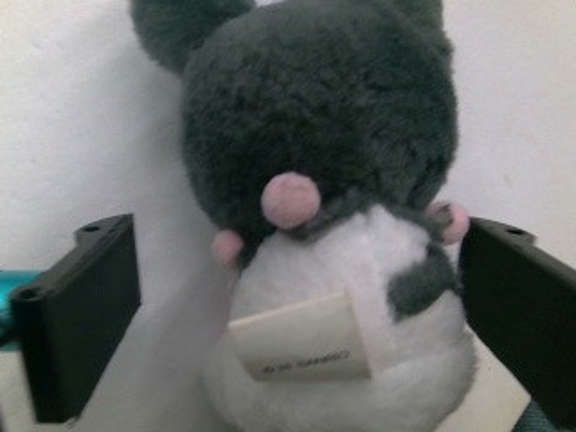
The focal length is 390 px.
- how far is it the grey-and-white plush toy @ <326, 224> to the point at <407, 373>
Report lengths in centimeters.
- 2.7 centimeters
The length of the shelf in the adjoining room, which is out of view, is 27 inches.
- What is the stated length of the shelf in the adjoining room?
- 27 inches
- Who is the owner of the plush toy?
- The photo cannot show who owns the plush toy.
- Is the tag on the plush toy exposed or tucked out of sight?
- The tag is exposed and lies against the white part of the toy.
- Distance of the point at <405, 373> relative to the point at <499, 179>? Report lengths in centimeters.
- 10.2 centimeters
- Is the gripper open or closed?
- It is open.
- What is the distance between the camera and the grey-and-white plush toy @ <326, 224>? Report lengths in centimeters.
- 6.6 centimeters
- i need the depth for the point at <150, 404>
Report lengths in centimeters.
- 10.6 centimeters
